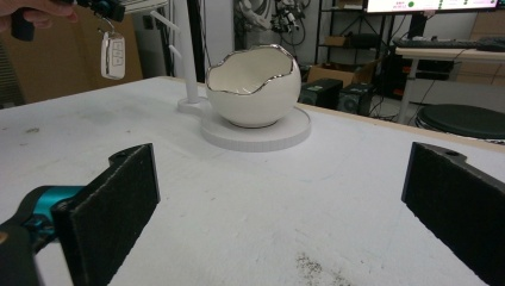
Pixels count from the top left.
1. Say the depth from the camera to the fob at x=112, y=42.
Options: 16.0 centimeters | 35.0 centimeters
35.0 centimeters
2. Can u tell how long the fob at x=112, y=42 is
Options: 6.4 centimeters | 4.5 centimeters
6.4 centimeters
